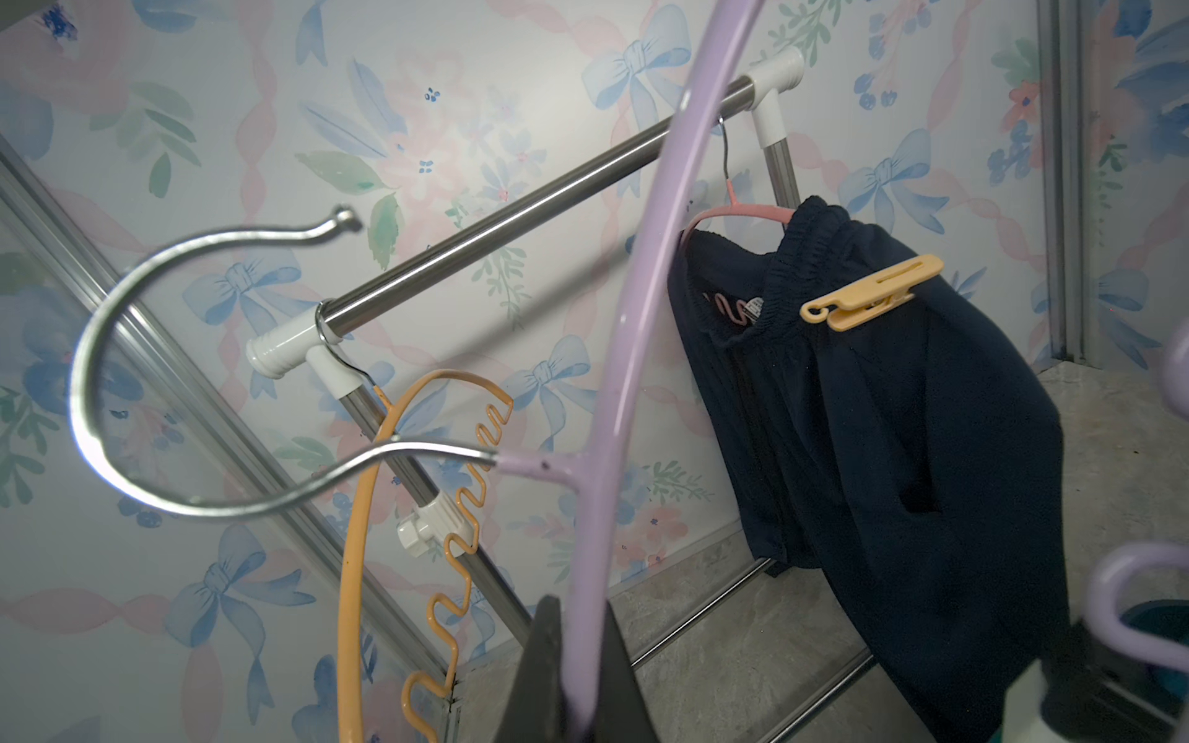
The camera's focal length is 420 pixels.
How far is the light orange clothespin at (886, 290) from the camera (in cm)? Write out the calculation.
Actual span ≈ 7.5 cm
Edges: (810, 323), (943, 266)
Span in pixels = √((943 − 810)² + (323 − 266)²) = 145 px
Distance from the camera = focal length × actual span ÷ span in pixels = 420 × 7.5 ÷ 145 = 21.7 cm
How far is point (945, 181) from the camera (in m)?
0.60
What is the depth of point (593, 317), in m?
0.60
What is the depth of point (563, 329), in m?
0.60
